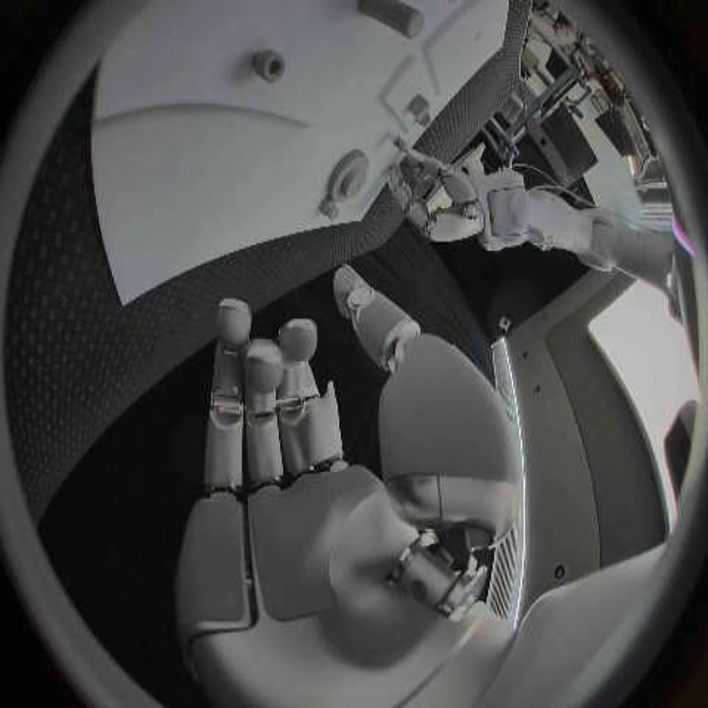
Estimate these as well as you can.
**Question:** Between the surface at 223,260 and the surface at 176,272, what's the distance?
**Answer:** around 5.7 cm

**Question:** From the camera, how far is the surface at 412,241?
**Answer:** around 187.7 cm

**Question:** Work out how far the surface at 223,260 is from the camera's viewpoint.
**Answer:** around 17.0 cm

